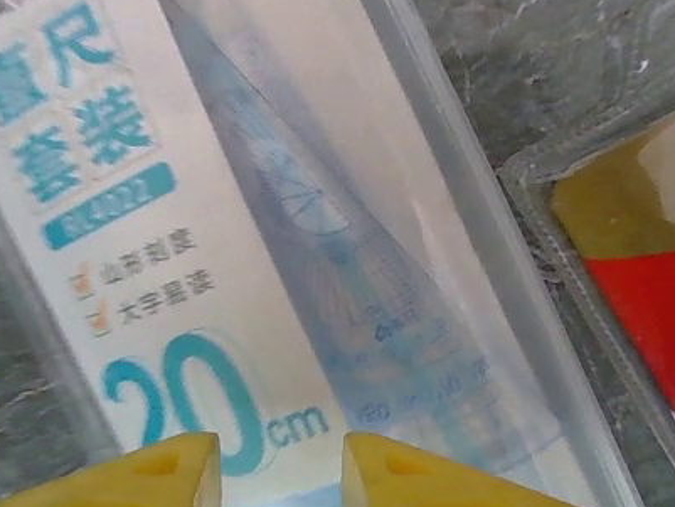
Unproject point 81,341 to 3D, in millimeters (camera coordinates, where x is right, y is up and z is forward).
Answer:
(-48, -16, 121)

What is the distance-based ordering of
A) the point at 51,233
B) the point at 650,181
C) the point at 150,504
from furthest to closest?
the point at 51,233 → the point at 650,181 → the point at 150,504

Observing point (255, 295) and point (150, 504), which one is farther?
point (255, 295)

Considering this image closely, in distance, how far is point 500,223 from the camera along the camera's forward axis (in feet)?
0.349

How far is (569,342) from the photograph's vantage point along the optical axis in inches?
4.24

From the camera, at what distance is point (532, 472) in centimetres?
11.2

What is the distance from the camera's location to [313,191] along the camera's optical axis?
11.0 centimetres

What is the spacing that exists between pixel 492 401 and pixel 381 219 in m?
0.035

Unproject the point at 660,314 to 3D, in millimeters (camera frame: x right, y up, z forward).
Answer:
(47, -9, 100)

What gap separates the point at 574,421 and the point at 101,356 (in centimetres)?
8.3

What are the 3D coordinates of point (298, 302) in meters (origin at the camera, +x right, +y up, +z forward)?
(-0.007, -0.008, 0.115)

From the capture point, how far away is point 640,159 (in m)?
0.098

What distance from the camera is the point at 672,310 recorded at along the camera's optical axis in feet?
0.326

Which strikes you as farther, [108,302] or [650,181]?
[108,302]

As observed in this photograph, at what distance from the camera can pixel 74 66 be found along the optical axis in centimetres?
11.2

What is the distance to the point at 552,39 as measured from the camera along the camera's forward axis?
0.328 ft

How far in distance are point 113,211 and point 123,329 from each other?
0.022 m

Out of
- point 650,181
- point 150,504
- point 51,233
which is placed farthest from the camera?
point 51,233

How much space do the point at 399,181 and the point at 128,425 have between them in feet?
0.219

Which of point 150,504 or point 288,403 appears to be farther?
point 288,403

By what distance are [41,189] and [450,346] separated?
7.8 cm

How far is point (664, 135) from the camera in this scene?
0.097 meters
